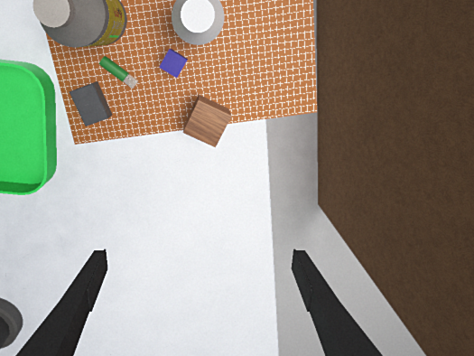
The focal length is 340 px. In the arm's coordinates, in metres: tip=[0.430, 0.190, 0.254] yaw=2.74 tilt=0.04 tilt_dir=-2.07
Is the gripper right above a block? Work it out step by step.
Block: at (207, 121)
Spot straight below the gripper: (199, 116)
Error right in the image ~ 0.010 m
Error up in the image ~ -0.006 m
Image right, in the arm's axes = (cos(yaw), sin(yaw)) = (cos(2.74), sin(2.74)) = (-0.920, 0.391)
Image up, in the arm's axes = (-sin(yaw), cos(yaw)) = (-0.391, -0.920)
Move = error right * image right + error up * image up = 0.010 * (-0.920, 0.391) + (-0.006) * (-0.391, -0.920) = (-0.007, 0.009) m
New position = tip + move = (0.430, 0.190) + (-0.007, 0.009) = (0.423, 0.199) m
Distance to move = sqrt((-0.007)**2 + 0.009**2) = 0.011 m
Lined up (within 0.02 m)? 0.011 < 0.02, so yes
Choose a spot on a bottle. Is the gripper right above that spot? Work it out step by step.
Bottle: at (198, 16)
Spot straight below the gripper: (199, 116)
Error right in the image ~ -0.001 m
Error up in the image ~ 0.109 m
Image right, in the arm's axes = (cos(yaw), sin(yaw)) = (cos(2.74), sin(2.74)) = (-0.920, 0.391)
Image up, in the arm's axes = (-sin(yaw), cos(yaw)) = (-0.391, -0.920)
Move = error right * image right + error up * image up = -0.001 * (-0.920, 0.391) + 0.109 * (-0.391, -0.920) = (-0.042, -0.101) m
New position = tip + move = (0.430, 0.190) + (-0.042, -0.101) = (0.388, 0.089) m
Distance to move = sqrt((-0.042)**2 + (-0.101)**2) = 0.109 m
Lined up (within 0.02 m)? 0.109 >= 0.02, so no
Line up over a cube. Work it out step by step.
Cube: at (173, 62)
Spot straight below the gripper: (199, 116)
Error right in the image ~ -0.031 m
Error up in the image ~ 0.062 m
Image right, in the arm's axes = (cos(yaw), sin(yaw)) = (cos(2.74), sin(2.74)) = (-0.920, 0.391)
Image up, in the arm's axes = (-sin(yaw), cos(yaw)) = (-0.391, -0.920)
Move = error right * image right + error up * image up = -0.031 * (-0.920, 0.391) + 0.062 * (-0.391, -0.920) = (0.004, -0.069) m
New position = tip + move = (0.430, 0.190) + (0.004, -0.069) = (0.434, 0.121) m
Distance to move = sqrt(0.004**2 + (-0.069)**2) = 0.069 m
Lined up before moving (within 0.02 m)? 0.069 >= 0.02, so no
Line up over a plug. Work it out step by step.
Plug: at (118, 71)
Spot straight below the gripper: (199, 116)
Error right in the image ~ -0.102 m
Error up in the image ~ 0.050 m
Image right, in the arm's axes = (cos(yaw), sin(yaw)) = (cos(2.74), sin(2.74)) = (-0.920, 0.391)
Image up, in the arm's axes = (-sin(yaw), cos(yaw)) = (-0.391, -0.920)
Move = error right * image right + error up * image up = -0.102 * (-0.920, 0.391) + 0.050 * (-0.391, -0.920) = (0.074, -0.086) m
New position = tip + move = (0.430, 0.190) + (0.074, -0.086) = (0.504, 0.104) m
Distance to move = sqrt(0.074**2 + (-0.086)**2) = 0.113 m
Lined up before moving (within 0.02 m)? 0.113 >= 0.02, so no
